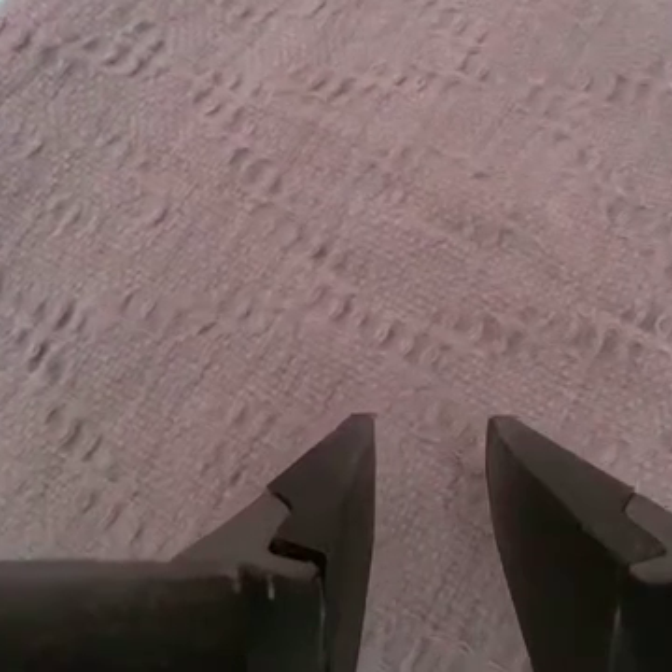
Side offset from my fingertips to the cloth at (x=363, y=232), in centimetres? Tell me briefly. Probably 1.3 centimetres to the left.
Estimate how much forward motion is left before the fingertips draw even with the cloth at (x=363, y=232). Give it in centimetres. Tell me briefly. Close to 4.9 centimetres.
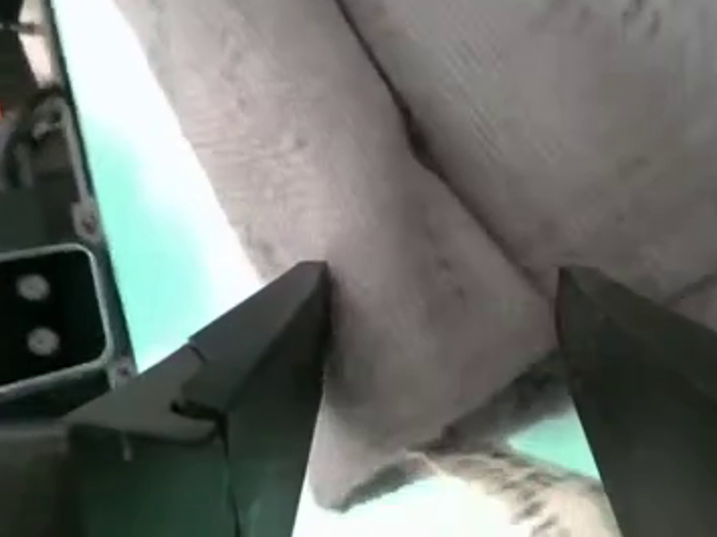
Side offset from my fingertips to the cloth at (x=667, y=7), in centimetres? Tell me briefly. Probably 3.5 centimetres to the right.
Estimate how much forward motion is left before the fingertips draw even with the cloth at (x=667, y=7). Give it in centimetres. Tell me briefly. Close to 0.8 centimetres.
